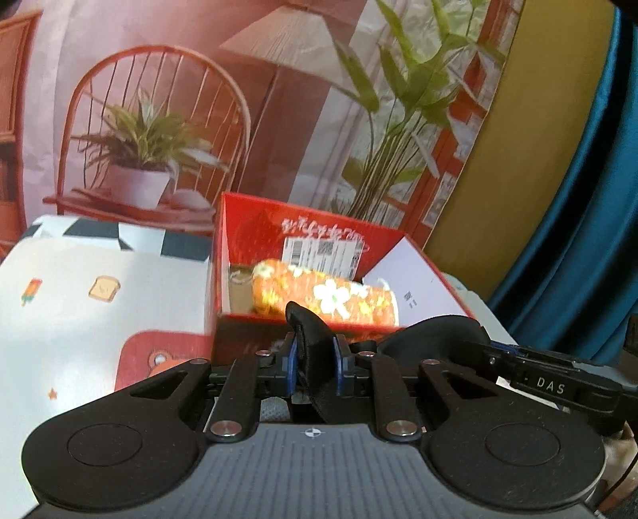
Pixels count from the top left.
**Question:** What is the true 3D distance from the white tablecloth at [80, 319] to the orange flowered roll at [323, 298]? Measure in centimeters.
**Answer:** 30 centimeters

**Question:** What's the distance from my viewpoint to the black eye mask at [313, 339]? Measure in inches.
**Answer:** 6 inches

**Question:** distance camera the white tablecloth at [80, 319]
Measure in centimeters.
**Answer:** 27 centimeters

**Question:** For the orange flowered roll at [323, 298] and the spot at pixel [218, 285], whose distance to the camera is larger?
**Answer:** The orange flowered roll at [323, 298]

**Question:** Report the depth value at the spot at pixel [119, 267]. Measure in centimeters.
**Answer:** 36 centimeters

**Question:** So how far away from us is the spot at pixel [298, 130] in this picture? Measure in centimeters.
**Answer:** 53 centimeters

